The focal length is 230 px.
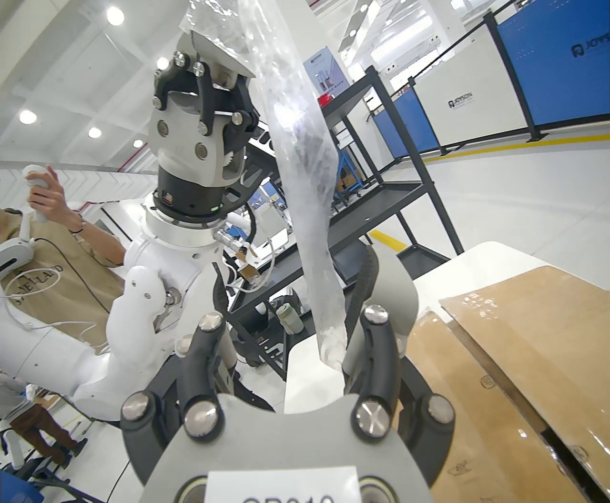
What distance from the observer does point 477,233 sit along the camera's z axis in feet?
4.51

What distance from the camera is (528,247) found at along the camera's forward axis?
1088 mm

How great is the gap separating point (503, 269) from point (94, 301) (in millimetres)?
1043

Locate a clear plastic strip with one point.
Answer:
[305,156]

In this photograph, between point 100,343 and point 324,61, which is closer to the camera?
point 100,343

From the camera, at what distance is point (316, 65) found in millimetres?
3105

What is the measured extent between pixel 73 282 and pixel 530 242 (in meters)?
1.91

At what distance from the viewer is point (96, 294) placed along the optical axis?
671mm

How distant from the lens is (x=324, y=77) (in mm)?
3133

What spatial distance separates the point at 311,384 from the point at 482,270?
1.463 feet

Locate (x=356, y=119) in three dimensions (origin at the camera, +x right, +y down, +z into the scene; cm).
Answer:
(84.4, -193.0, 326.4)

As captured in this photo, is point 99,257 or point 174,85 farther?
point 99,257

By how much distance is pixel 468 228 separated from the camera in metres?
1.47

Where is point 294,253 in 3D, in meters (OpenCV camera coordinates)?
(-0.018, 0.010, 1.000)

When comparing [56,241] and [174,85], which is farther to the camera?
[56,241]

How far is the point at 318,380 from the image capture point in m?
0.51

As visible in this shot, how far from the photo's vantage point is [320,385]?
502mm

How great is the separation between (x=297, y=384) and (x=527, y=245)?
1.34 meters
